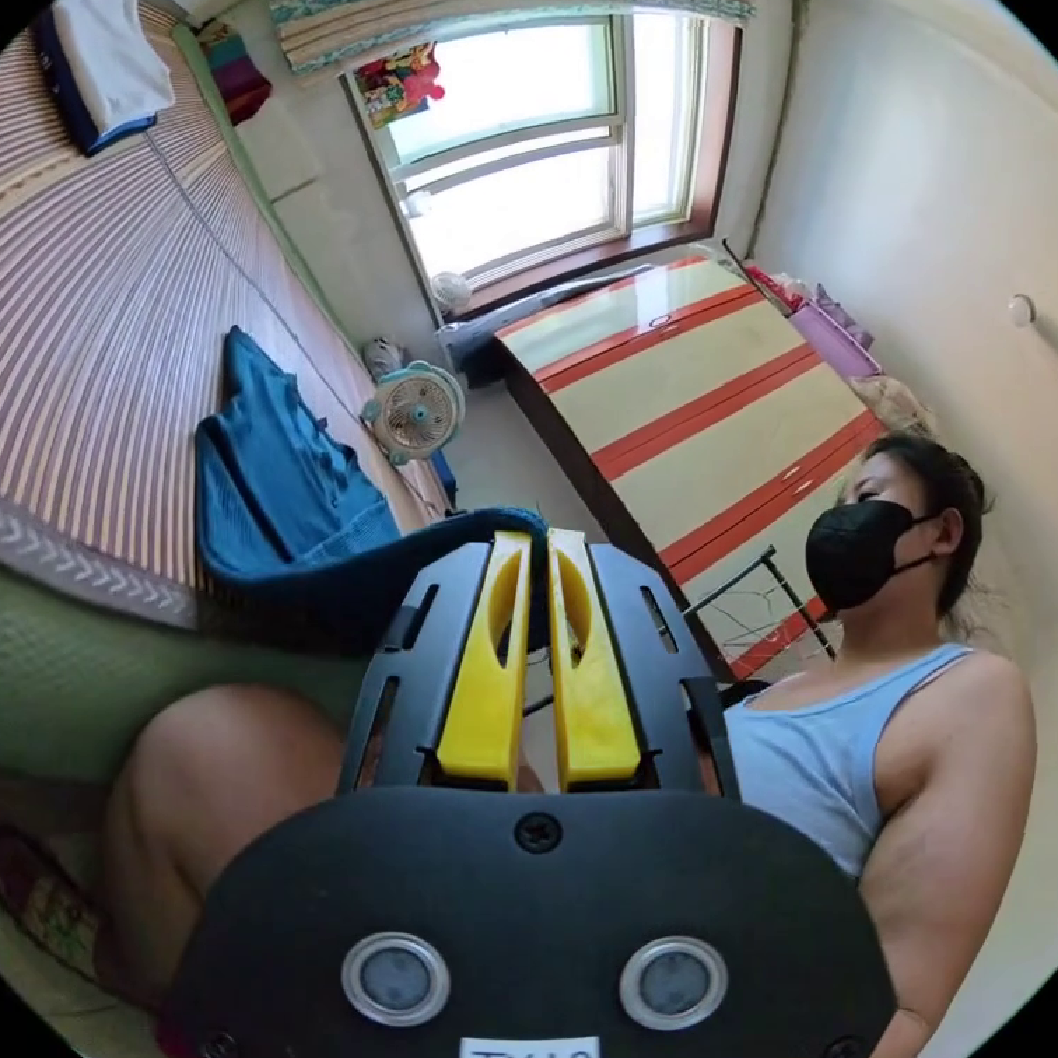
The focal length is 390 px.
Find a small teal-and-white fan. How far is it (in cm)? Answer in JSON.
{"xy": [414, 409], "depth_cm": 130.7}
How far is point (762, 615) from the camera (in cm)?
148.8
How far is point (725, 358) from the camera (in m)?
1.74
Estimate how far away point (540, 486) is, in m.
2.30
